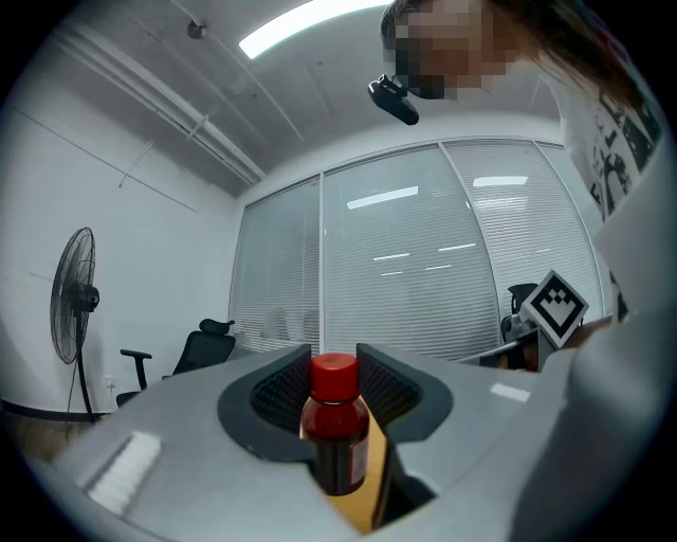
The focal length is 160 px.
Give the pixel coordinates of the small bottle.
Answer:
(336, 429)

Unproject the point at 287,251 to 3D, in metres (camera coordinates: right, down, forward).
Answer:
(-0.425, -0.153, 1.337)

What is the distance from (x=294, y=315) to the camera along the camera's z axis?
115.6cm

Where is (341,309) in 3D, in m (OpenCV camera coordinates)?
(0.030, 0.270, 1.039)

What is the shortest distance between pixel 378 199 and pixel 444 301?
84.8cm

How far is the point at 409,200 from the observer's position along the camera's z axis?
1.044m

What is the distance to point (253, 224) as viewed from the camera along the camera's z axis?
163.1 centimetres

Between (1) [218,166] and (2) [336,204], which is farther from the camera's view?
(1) [218,166]

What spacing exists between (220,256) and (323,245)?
124.0 centimetres

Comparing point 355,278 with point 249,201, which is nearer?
point 355,278

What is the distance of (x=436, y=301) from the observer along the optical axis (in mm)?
836

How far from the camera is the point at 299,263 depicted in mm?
1256

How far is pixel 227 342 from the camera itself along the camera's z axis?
103.9 centimetres

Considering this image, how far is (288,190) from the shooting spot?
1.564m

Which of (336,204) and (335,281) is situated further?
(336,204)

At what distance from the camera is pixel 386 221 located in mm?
1073

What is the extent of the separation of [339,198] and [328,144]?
848mm

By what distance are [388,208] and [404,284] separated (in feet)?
1.855
